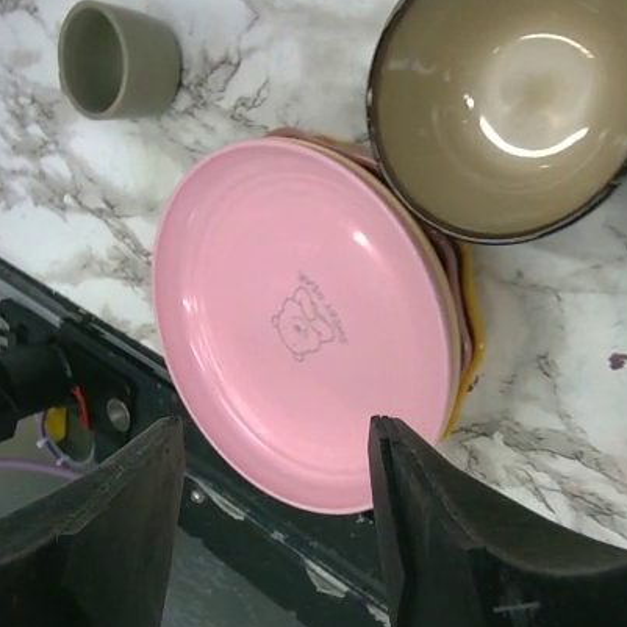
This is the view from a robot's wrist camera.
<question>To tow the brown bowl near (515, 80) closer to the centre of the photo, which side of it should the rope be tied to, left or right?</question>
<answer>left</answer>
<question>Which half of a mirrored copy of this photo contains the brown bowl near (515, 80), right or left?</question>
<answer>left</answer>
